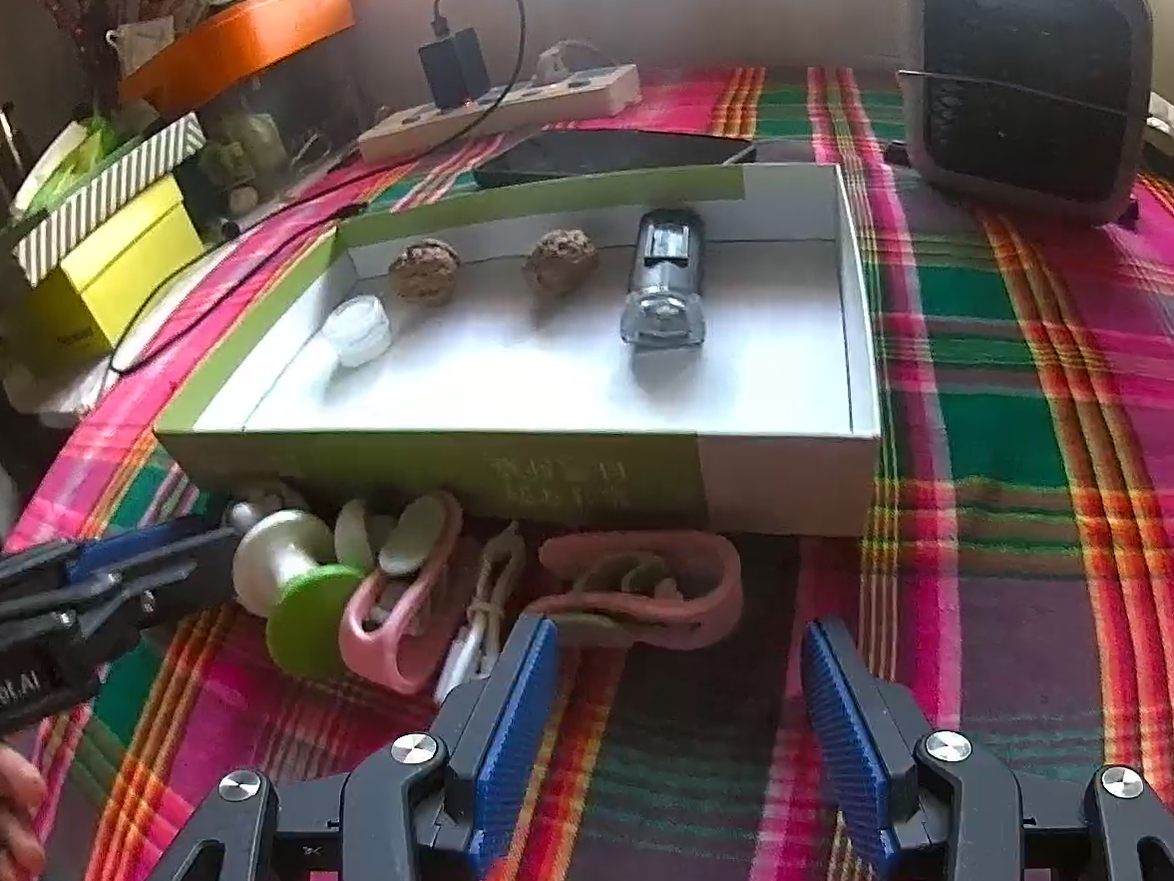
Which of the white jar or the black flashlight does not have the other one to its left, from the camera's view?
A: the black flashlight
B: the white jar

B

Imagine arms parked at each side of the frame. Which arm, left or right, would need to stretch less to reach the open green-and-white box located at x=779, y=485?
A: right
B: left

A

If the robot turns its camera a little to the right, does the white jar move toward the middle of the view?
A: no
B: yes

A

